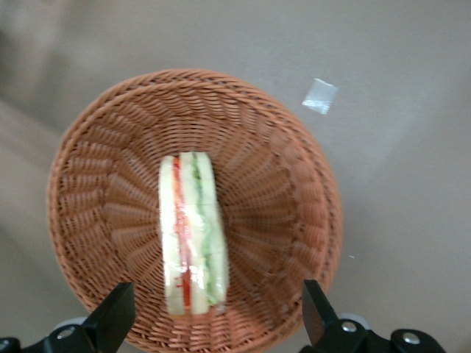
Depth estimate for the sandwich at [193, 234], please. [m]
0.241 m

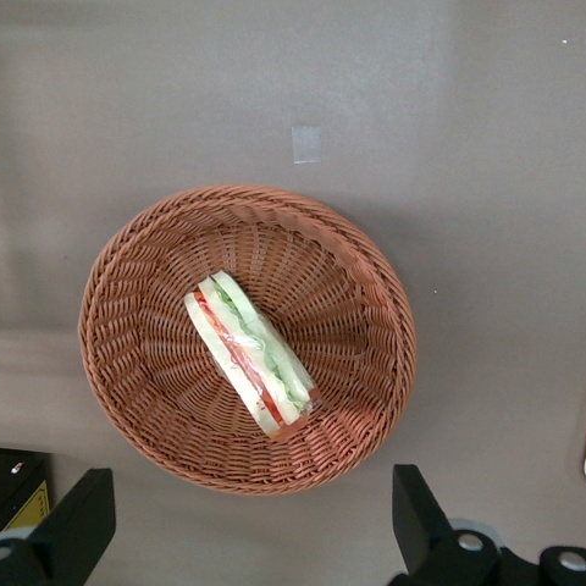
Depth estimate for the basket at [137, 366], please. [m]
0.469 m

